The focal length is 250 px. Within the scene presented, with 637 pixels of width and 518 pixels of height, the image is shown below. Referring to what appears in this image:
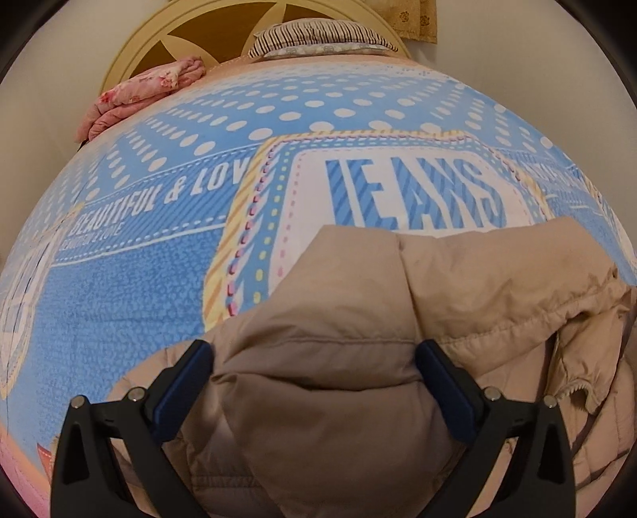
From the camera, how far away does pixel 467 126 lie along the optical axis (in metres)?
0.27

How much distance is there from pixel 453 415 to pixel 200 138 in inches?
15.19

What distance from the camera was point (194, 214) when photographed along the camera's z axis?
191mm

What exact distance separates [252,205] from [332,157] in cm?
9.4

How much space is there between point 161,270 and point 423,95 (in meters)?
0.52

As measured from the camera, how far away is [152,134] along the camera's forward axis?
0.35m

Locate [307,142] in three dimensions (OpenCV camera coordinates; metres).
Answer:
(-0.003, -0.141, 0.240)

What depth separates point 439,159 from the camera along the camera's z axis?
0.21 metres

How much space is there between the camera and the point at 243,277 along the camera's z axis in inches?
6.03

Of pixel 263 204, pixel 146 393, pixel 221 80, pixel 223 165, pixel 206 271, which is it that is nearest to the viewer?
pixel 146 393

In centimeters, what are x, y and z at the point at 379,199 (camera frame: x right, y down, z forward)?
(5.4, -5.7, 18.2)

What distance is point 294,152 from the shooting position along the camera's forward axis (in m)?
0.23

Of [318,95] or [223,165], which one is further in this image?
[318,95]

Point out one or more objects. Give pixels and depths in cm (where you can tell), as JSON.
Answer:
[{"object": "blue blanket", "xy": [139, 299], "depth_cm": 15.0}, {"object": "beige padded jacket", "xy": [358, 318]}, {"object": "folded pink cloth", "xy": [147, 95], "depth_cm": 54.1}, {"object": "ribbed cuff", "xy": [577, 391]}, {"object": "headboard", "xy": [223, 24]}, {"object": "striped pillow", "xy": [318, 36]}]

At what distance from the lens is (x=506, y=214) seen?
168 millimetres

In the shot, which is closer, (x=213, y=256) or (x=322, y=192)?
(x=213, y=256)

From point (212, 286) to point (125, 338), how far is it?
8.1 cm

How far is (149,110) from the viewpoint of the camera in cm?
51.3
